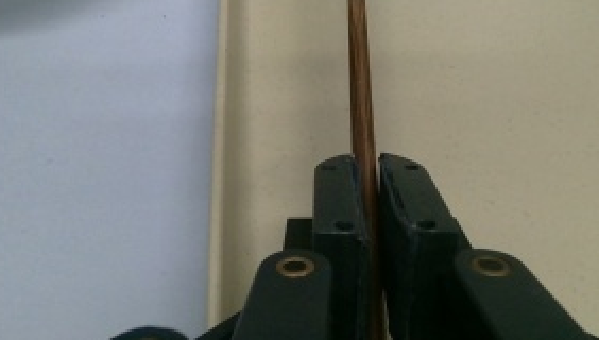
thin brown chopstick (x, y): [357, 41]
